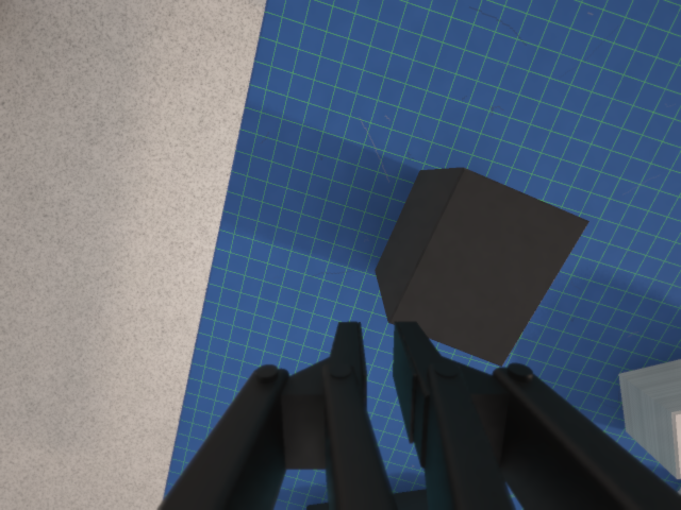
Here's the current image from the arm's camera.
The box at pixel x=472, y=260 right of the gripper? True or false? true
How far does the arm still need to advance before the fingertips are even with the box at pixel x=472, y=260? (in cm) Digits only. 4.1
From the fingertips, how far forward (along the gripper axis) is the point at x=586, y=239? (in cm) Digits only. 12.0
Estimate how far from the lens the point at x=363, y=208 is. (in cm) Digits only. 21.0
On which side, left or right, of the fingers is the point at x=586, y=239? right
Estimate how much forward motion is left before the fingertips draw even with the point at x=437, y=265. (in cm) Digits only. 4.1
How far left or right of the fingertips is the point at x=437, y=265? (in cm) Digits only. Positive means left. -2.9
